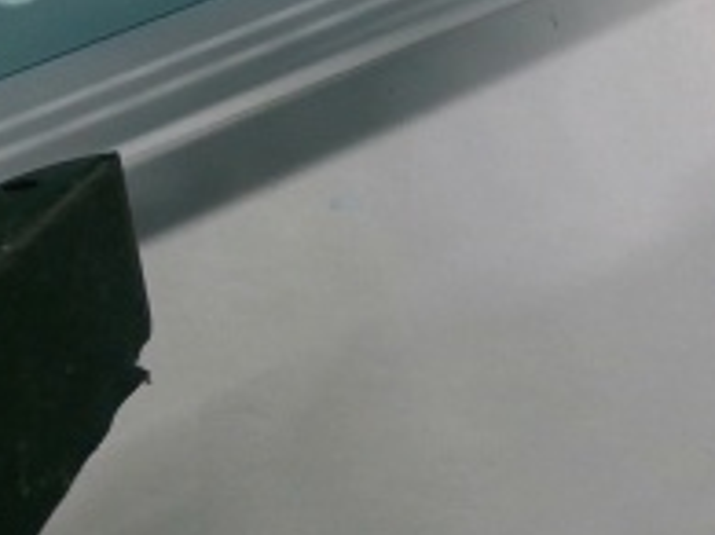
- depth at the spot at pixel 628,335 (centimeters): 13
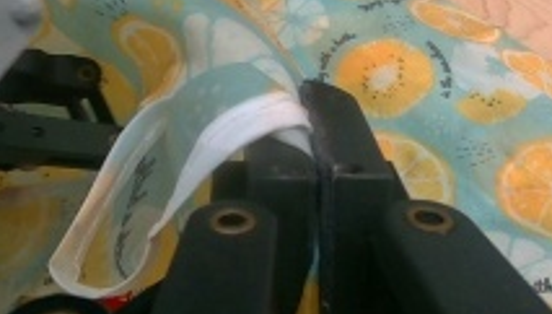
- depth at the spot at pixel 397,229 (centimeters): 7
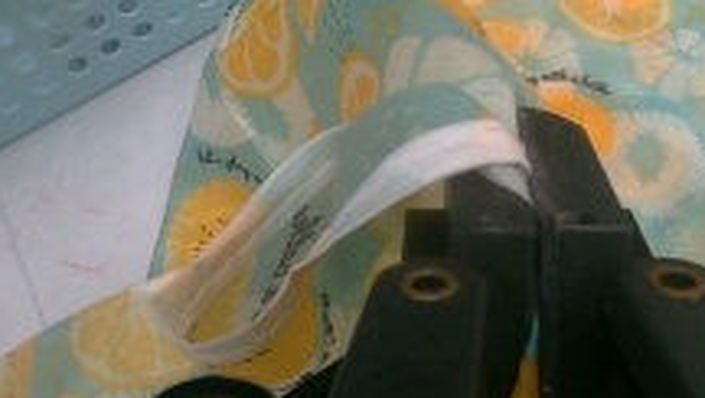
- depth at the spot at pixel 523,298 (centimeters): 8
